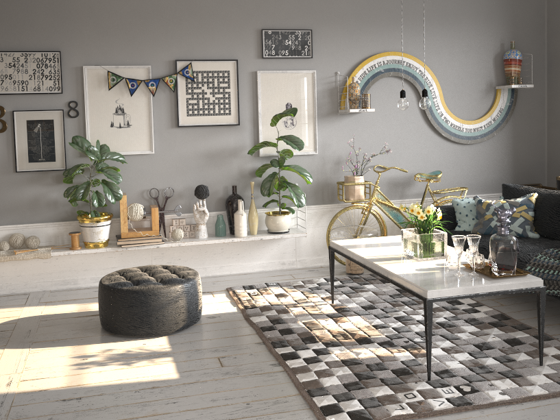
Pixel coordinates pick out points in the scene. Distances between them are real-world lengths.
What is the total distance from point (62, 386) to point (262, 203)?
279 cm

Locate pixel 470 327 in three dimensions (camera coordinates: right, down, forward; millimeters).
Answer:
(1264, 777, 4166)

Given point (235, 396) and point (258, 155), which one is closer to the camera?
point (235, 396)

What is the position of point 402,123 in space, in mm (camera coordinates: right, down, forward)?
(1227, -866, 6067)

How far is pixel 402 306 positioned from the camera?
15.2ft

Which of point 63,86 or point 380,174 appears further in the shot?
point 380,174

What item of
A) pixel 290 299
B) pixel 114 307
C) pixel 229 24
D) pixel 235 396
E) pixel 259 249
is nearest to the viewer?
pixel 235 396

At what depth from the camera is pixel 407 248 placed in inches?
158

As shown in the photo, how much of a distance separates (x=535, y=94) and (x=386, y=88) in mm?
1716

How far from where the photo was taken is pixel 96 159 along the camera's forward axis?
4.84 meters

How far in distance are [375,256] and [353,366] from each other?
2.69ft

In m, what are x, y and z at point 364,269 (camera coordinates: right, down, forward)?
(0.79, 0.56, 5.82)

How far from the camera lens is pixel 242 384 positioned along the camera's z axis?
3383 millimetres

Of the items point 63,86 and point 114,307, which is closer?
point 114,307

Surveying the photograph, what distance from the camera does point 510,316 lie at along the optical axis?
14.5 ft

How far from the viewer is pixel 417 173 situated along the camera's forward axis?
20.3 feet

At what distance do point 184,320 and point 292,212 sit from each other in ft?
5.64

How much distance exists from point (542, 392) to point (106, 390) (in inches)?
89.0

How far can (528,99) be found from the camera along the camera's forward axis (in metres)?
6.43

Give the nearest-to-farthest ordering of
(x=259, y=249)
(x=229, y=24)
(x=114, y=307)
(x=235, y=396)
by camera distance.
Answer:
(x=235, y=396) < (x=114, y=307) < (x=229, y=24) < (x=259, y=249)

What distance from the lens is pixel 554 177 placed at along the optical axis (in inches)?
256

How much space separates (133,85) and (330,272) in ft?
7.76

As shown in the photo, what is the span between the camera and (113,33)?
519 centimetres
